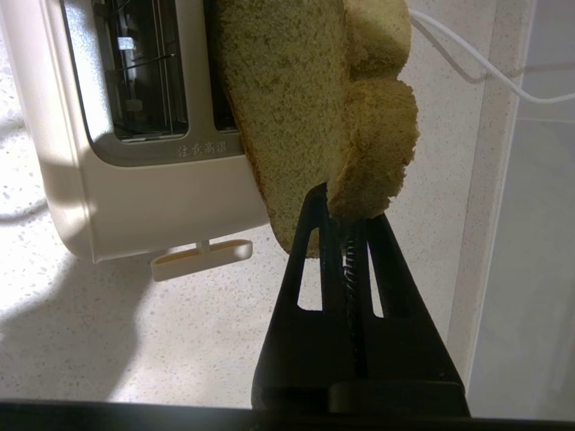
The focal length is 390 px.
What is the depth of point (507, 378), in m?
0.589
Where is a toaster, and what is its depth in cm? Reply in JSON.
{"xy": [149, 180], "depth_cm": 16.0}
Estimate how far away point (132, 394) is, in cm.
36.4
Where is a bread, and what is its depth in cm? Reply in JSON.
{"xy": [306, 139], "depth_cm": 12.2}
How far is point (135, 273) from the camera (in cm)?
33.4
